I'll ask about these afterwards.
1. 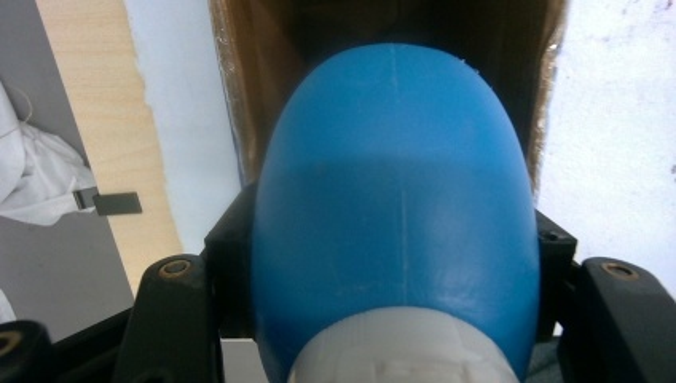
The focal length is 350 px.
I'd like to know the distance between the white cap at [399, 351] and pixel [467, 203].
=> Best guess: 30 mm.
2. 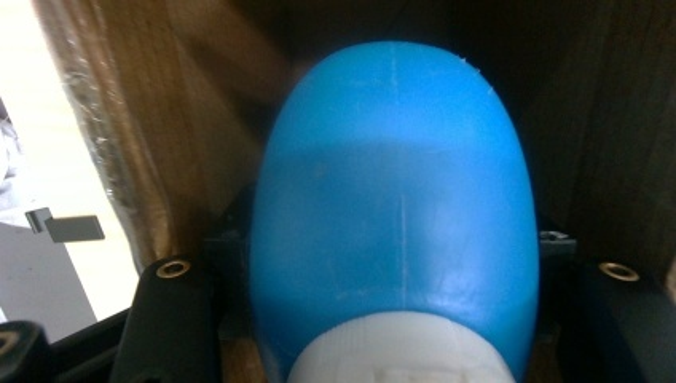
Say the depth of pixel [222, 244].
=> Around 74 mm.
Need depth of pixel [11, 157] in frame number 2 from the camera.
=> Close to 270 mm.
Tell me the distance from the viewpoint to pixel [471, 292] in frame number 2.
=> That's 61 mm.
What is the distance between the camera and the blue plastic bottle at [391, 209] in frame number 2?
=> About 63 mm from the camera.
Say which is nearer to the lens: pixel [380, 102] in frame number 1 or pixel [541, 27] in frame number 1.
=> Pixel [380, 102] in frame number 1, it seems.
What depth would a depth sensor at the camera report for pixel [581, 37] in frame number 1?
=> The camera is 241 mm from pixel [581, 37] in frame number 1.
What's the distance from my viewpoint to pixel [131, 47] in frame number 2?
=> I'd estimate 60 mm.
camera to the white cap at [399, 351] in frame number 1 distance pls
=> Estimated at 51 mm.
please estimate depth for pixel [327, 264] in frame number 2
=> Roughly 63 mm from the viewpoint.
